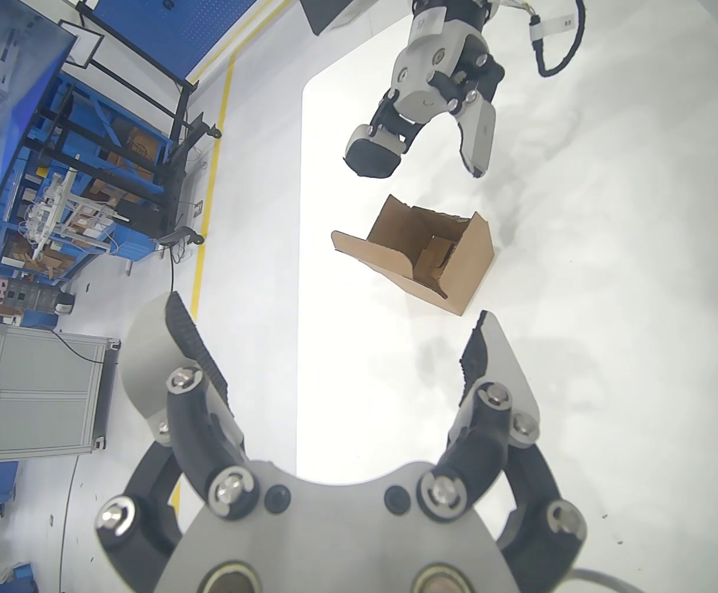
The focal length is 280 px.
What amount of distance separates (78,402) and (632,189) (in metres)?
3.28

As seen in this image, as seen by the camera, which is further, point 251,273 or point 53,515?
point 53,515

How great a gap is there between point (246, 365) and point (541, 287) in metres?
1.41

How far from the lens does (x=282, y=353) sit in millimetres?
1297

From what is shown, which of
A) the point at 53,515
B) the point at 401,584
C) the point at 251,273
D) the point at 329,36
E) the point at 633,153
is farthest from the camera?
the point at 53,515

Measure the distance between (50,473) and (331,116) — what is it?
512.5 centimetres

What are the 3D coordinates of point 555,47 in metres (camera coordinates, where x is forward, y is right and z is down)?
(0.355, 0.258, -0.325)

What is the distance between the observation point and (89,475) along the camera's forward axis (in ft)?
7.13

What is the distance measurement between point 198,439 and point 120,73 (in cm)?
389.8

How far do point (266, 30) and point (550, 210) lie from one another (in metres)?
3.15

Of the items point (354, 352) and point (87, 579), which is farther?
point (87, 579)

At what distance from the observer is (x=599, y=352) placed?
263 mm

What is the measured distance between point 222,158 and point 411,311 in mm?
2386

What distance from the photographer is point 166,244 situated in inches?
87.12

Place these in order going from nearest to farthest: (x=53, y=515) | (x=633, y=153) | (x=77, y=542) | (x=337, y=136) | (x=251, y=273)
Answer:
(x=633, y=153)
(x=337, y=136)
(x=251, y=273)
(x=77, y=542)
(x=53, y=515)

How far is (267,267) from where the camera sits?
4.967ft

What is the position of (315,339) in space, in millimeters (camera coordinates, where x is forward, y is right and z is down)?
(424, -66, 65)

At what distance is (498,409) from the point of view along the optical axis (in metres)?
0.08

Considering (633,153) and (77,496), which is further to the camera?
(77,496)

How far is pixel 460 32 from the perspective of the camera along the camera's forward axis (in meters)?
0.19

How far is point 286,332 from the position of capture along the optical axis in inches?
51.72

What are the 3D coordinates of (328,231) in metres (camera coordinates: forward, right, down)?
(0.468, -0.051, -0.108)

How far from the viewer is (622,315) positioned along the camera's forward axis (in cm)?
26.2
